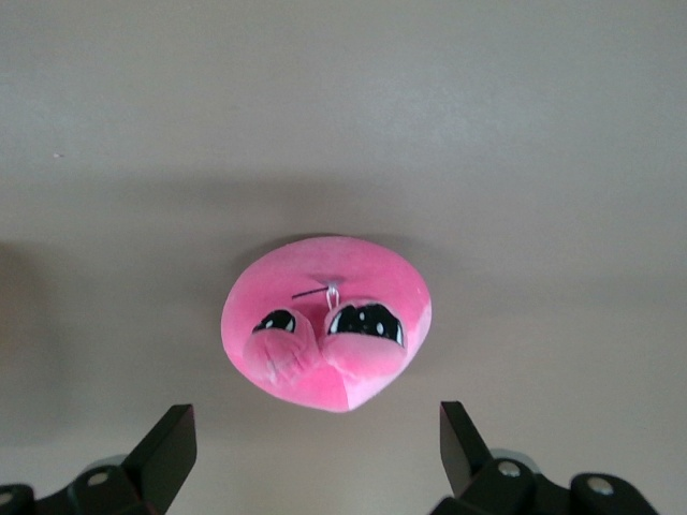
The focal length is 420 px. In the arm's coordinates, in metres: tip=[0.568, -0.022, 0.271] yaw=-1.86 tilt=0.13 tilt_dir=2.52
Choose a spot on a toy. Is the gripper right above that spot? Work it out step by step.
Toy: at (327, 315)
Going straight down, the gripper lands at: (336, 299)
Gap right in the image ~ -0.006 m
Gap up in the image ~ -0.008 m
Image right, in the arm's axes = (cos(yaw), sin(yaw)) = (cos(-1.86), sin(-1.86)) = (-0.285, -0.958)
Image up, in the arm's axes = (-sin(yaw), cos(yaw)) = (0.958, -0.285)
Move = gap right * image right + gap up * image up = -0.006 * (-0.285, -0.958) + (-0.008) * (0.958, -0.285) = (-0.006, 0.008) m
New position = tip + move = (0.568, -0.022) + (-0.006, 0.008) = (0.562, -0.014) m
Length of the move = sqrt((-0.006)**2 + 0.008**2) = 0.010 m
Lined up (within 0.02 m)? 0.010 < 0.02, so yes
